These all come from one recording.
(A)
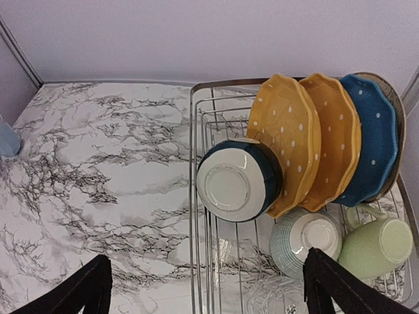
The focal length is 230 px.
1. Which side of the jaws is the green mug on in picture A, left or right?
right
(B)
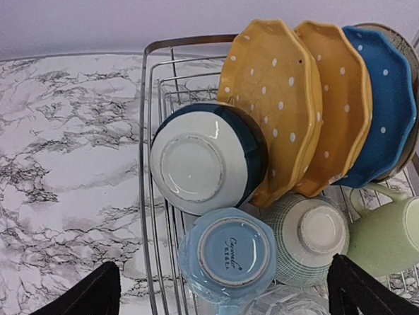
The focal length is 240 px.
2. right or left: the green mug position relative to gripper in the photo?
right
